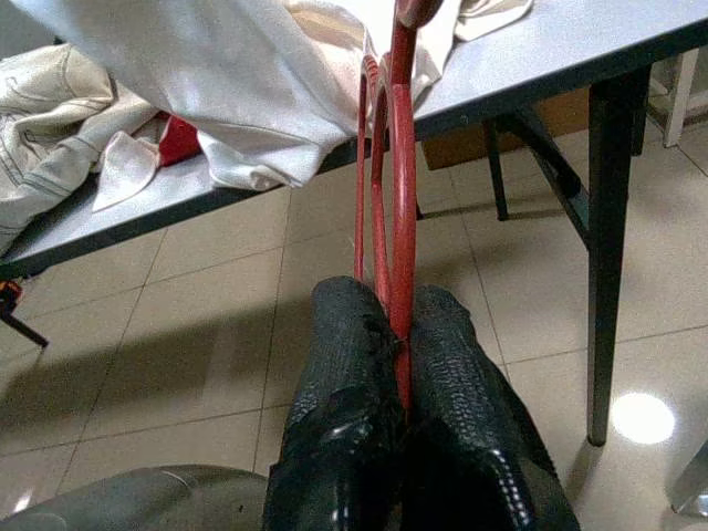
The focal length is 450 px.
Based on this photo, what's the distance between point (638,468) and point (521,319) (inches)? It comes to 12.6 inches.
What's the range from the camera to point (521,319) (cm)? Roughly 91.5 centimetres.
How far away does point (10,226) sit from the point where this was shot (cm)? About 34.5 centimetres from the camera.
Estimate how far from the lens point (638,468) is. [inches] Somewhere near 27.2 inches.
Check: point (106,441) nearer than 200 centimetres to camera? Yes
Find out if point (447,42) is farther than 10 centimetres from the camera Yes
